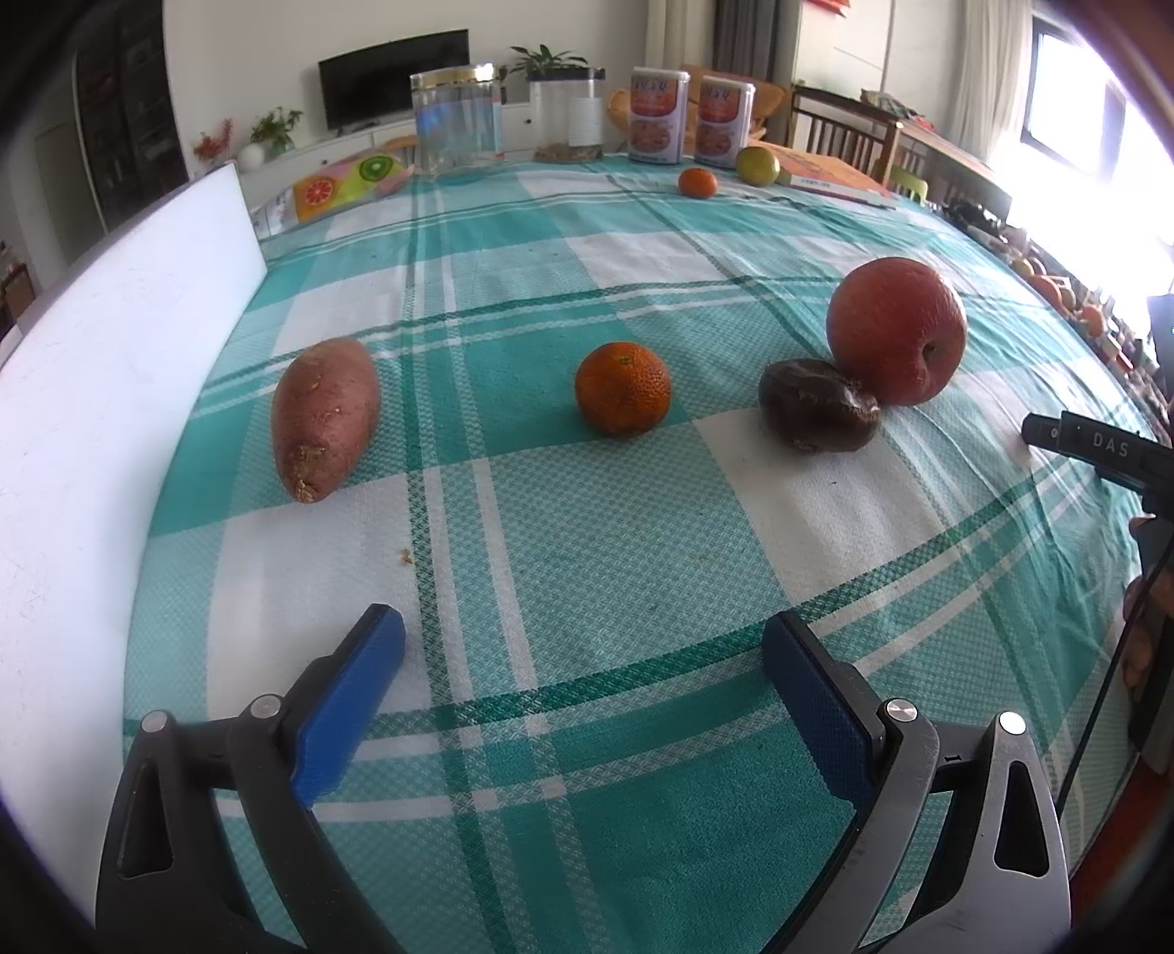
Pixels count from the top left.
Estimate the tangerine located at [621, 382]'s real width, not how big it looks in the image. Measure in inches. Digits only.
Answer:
1.2
